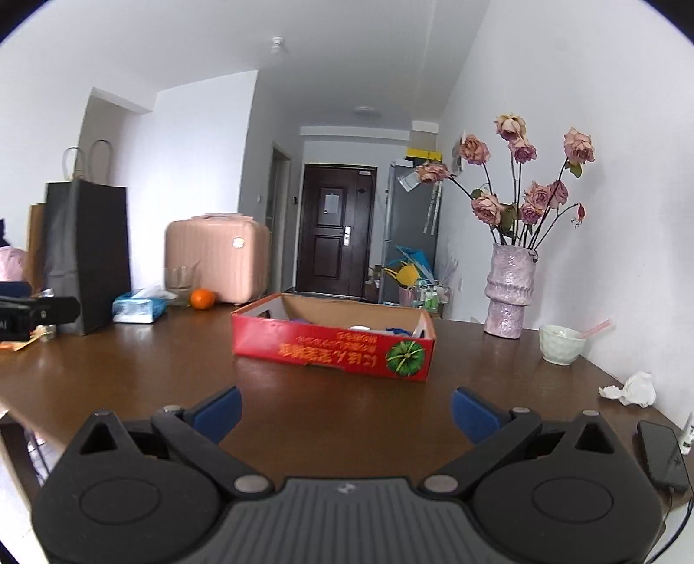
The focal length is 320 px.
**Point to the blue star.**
This image doesn't seem to have a blue star in it.

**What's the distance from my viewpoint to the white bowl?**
The white bowl is at a depth of 54.9 cm.

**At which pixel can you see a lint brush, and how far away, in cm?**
I don't see a lint brush.

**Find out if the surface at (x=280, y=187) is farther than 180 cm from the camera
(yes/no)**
Yes

